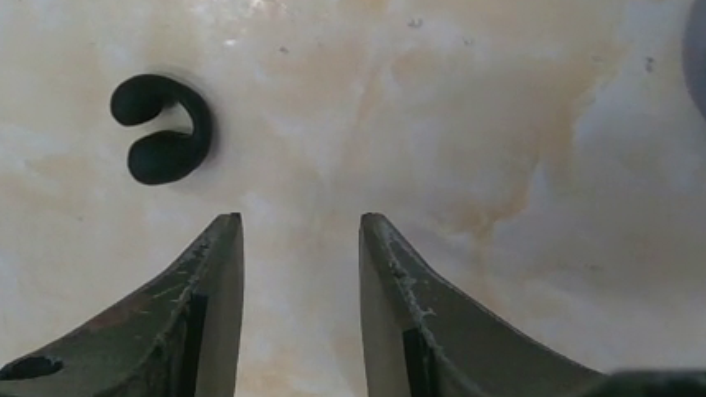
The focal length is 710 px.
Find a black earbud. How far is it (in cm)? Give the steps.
Position in the image: (167, 154)
Edge pixels: (150, 75), (181, 177)
Size in pixels = sqrt((181 - 150)**2 + (177 - 75)**2) = 107 px
Physical size ~ 2.6 cm
Depth = focal length * physical size / size in pixels = 710 * 2.6 / 107 = 17.3 cm
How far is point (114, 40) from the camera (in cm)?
17.4
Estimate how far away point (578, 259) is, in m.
0.161
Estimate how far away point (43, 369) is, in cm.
7.2
